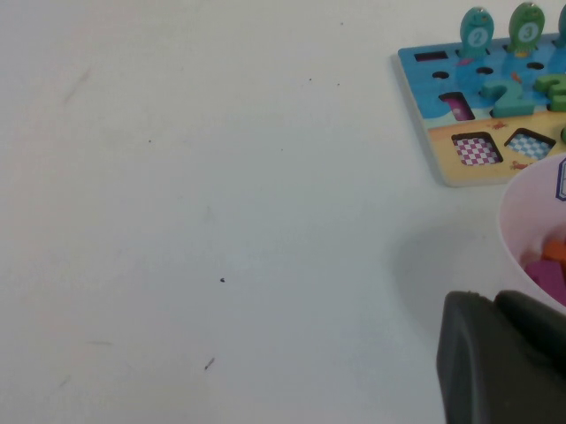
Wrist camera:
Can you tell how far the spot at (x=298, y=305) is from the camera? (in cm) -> 31.6 centimetres
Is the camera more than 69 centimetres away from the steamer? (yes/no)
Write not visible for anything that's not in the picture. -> not visible
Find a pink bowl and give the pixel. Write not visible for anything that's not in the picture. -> (x=523, y=239)
